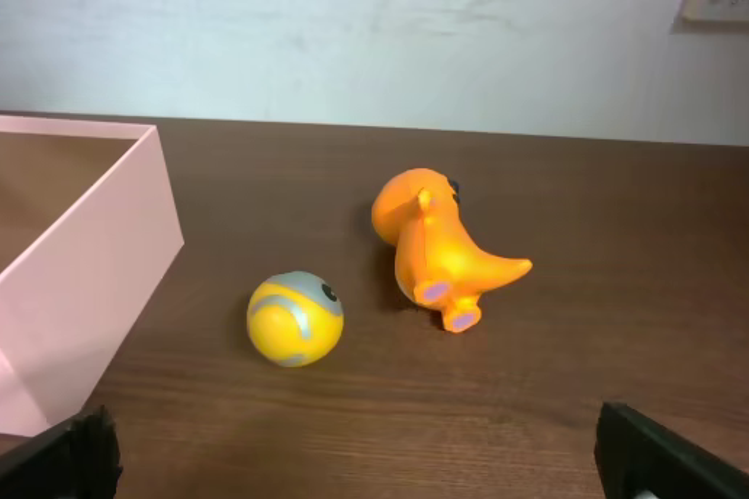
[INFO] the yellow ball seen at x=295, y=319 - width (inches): 2.3
